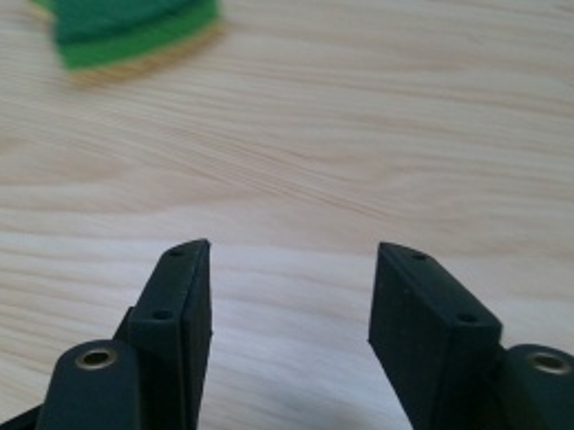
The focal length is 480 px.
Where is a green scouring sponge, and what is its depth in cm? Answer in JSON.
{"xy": [118, 38], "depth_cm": 20.1}
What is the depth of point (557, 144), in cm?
18.1
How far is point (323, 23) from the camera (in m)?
0.236
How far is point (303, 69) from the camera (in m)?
0.215
